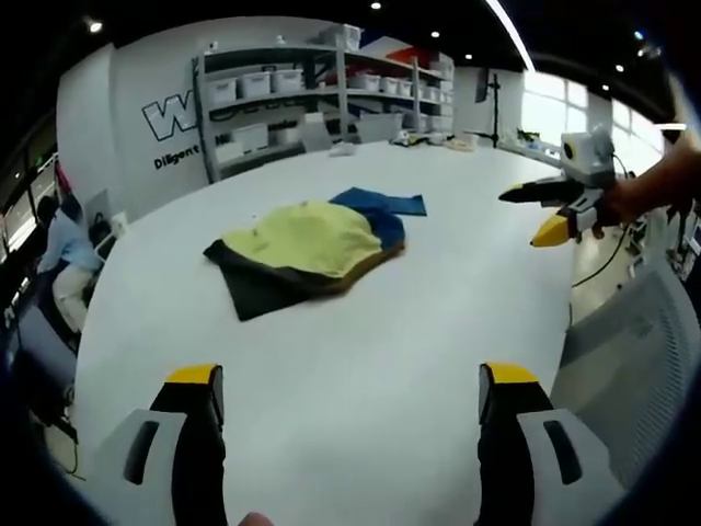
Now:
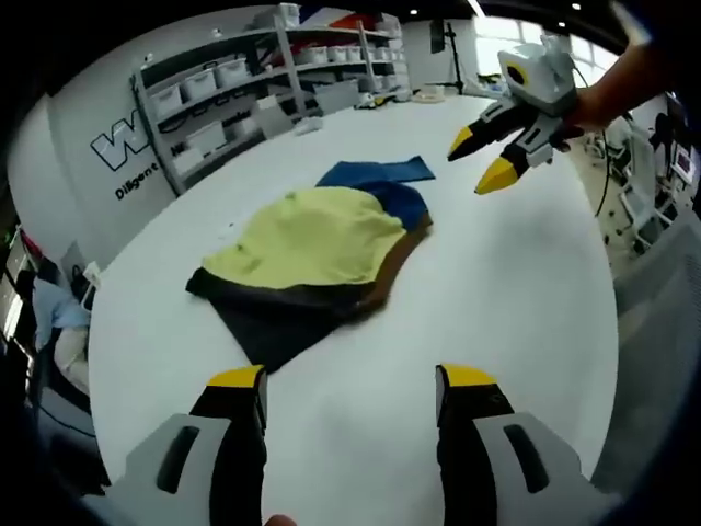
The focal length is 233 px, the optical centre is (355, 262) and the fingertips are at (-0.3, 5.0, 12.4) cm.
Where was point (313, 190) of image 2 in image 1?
[323, 203]
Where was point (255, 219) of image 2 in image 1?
[272, 215]
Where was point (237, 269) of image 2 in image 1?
[248, 247]
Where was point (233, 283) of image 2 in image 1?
[242, 256]
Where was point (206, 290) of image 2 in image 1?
[217, 257]
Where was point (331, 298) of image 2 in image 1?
[307, 279]
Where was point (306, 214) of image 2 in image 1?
[310, 219]
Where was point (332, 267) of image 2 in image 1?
[316, 261]
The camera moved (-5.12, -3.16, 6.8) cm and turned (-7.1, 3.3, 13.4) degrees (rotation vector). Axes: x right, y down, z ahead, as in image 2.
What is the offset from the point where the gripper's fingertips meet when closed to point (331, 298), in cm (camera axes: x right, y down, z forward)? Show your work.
In image 1: (307, 279)
Lens distortion: small
With the camera's turn undone = (307, 279) rotated by (7.1, -3.3, -13.4) degrees = (295, 263)
Parallax in x = 295 - 331 = -36 px
Pixels from centre = 295 - 355 = -60 px
Depth = (focal length * move right - pixels from centre * move ahead) / parallax = (233 * (-5.12) - (-60) * 6.8) / (-36) = (-1192.96 - (-408)) / (-36) = -784.96 / (-36) = 21.8 cm
Right of the camera = (x - centre x) * depth / focal length = (331 - 355) * 21.8 / 233 = -2.2 cm
Down from the camera = (y - centre y) * depth / focal length = (298 - 262) * 21.8 / 233 = 3.4 cm
From the fingertips = (right, down, depth) - fingertips = (-2.2, 3.4, 21.8) - (-0.3, 5.0, 12.4) = (-1.9, -1.6, 9.4) cm
Would the fingertips close on that exact spot? no
